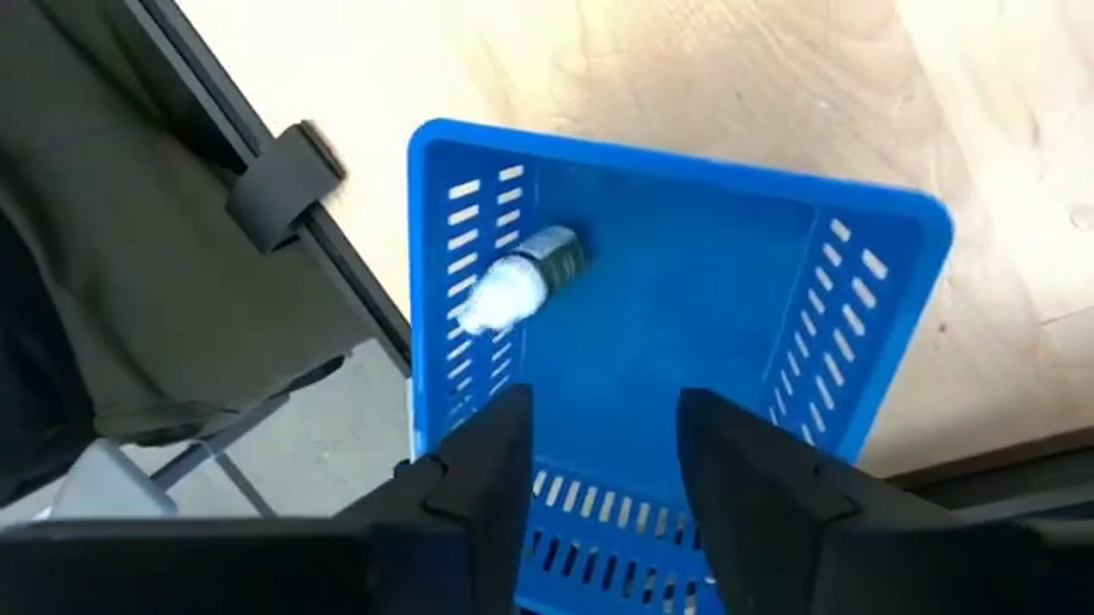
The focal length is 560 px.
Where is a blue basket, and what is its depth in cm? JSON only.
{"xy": [684, 291], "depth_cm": 18.5}
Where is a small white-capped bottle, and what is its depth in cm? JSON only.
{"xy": [522, 282], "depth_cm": 15.9}
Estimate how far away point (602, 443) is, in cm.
22.3
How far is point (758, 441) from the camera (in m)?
0.078
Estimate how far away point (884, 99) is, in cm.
14.4
